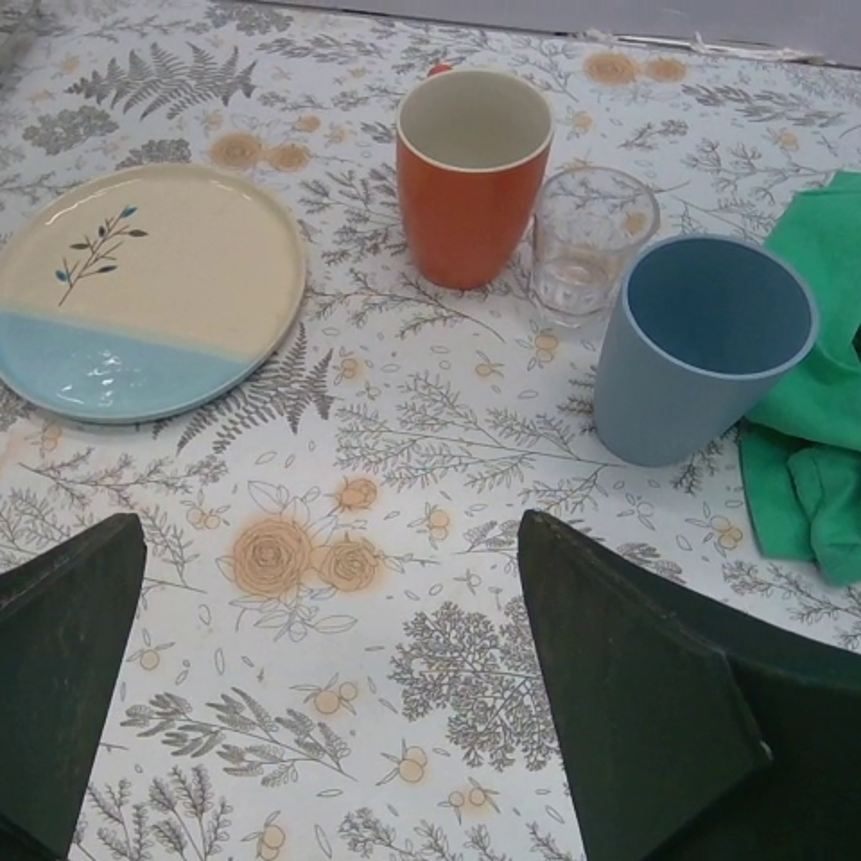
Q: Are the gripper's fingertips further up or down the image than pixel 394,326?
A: In the image, the gripper's fingertips appear further down.
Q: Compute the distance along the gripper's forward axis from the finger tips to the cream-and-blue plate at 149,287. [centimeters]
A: Roughly 28 cm.
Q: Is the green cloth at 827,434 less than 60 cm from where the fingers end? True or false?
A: true
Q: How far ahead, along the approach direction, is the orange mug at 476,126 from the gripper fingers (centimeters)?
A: The orange mug at 476,126 is 31 cm ahead.
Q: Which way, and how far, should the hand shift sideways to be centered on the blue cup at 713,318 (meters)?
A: I'd say 0.18 m right.
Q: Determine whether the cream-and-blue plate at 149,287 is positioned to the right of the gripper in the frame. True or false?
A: false
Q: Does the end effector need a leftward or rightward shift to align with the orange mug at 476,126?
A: Easy: right.
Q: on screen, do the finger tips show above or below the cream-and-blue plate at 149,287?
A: In the picture, the finger tips are below the cream-and-blue plate at 149,287.
